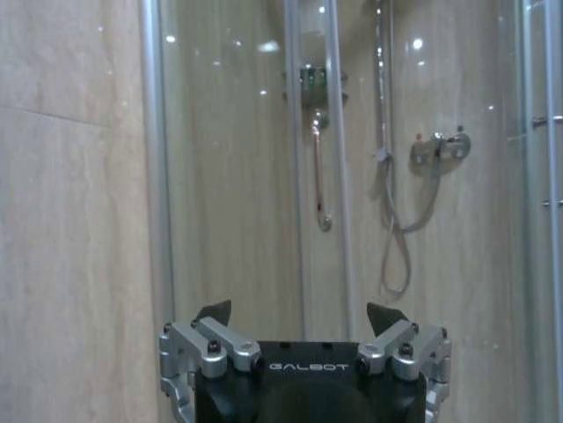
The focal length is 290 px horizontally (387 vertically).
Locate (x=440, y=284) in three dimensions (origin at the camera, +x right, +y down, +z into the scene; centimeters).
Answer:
(61.6, 21.2, 115.3)

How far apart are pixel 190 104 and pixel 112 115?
175 millimetres

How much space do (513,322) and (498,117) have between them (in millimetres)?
560

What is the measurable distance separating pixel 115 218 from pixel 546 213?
99.8 centimetres

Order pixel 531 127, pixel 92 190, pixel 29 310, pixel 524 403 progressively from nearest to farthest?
pixel 29 310
pixel 92 190
pixel 531 127
pixel 524 403

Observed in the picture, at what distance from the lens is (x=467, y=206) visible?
110.5 cm

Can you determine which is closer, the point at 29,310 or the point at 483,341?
the point at 29,310

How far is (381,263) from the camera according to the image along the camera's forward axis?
1263 mm

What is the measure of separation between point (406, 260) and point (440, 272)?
128mm

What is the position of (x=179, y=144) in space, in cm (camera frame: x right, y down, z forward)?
(-27.2, -13.3, 73.8)

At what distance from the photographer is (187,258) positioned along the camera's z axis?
733 mm

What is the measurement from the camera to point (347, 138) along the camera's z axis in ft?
4.346

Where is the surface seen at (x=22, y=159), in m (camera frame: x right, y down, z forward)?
(-0.475, -0.072, 0.519)

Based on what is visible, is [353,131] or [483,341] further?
[353,131]

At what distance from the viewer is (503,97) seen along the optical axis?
3.404ft

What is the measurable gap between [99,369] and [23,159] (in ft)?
1.121

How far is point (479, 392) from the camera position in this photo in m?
1.093

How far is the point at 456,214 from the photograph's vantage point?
1.123 meters

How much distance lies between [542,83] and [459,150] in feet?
1.435

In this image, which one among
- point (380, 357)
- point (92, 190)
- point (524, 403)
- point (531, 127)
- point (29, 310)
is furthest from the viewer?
point (524, 403)

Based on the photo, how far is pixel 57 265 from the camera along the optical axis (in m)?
0.553

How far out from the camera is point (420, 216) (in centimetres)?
118.5

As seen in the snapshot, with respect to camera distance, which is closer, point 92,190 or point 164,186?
point 92,190
